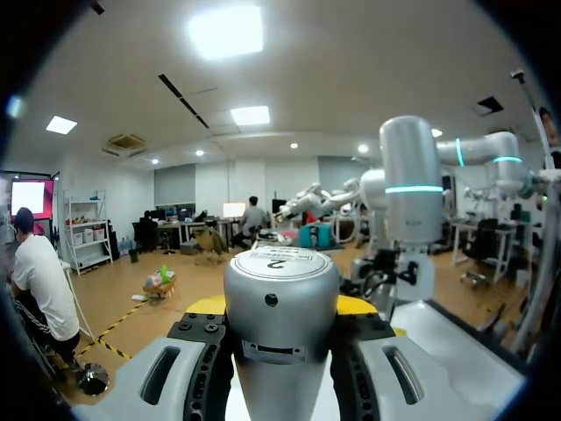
<question>What's the depth of the spot at (273, 80) in this frame?
1. 1.30 meters 2. 1.83 meters</question>
<answer>2</answer>
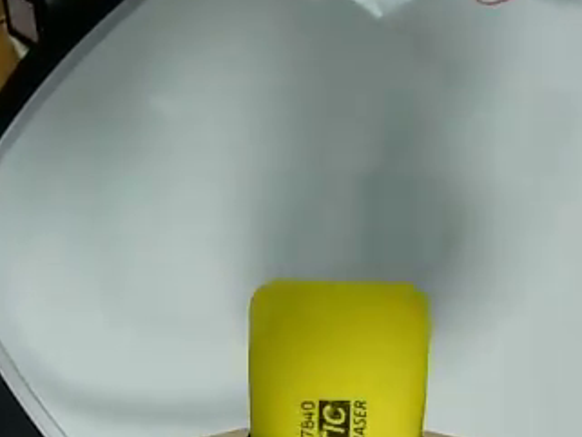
<question>What's the depth of the spot at (301, 176) in this frame?
1. 0.04 meters 2. 0.09 meters 3. 0.35 meters 4. 0.17 meters</question>
<answer>4</answer>
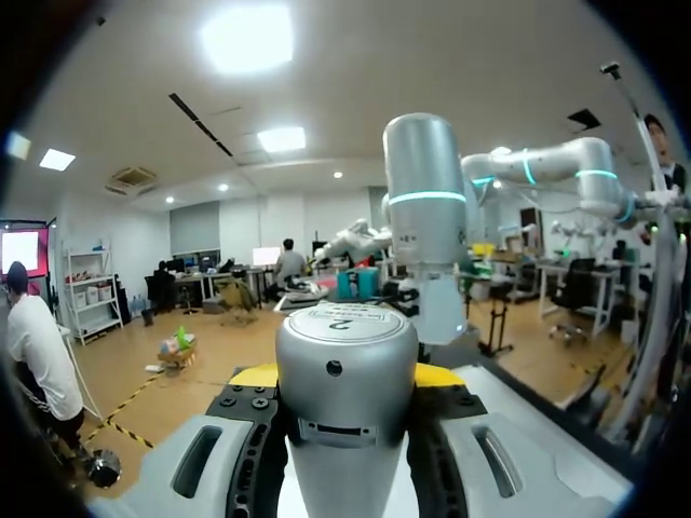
<question>What's the depth of the spot at (208, 266) in this frame?
1. 7.38 meters 2. 4.36 meters</question>
<answer>2</answer>
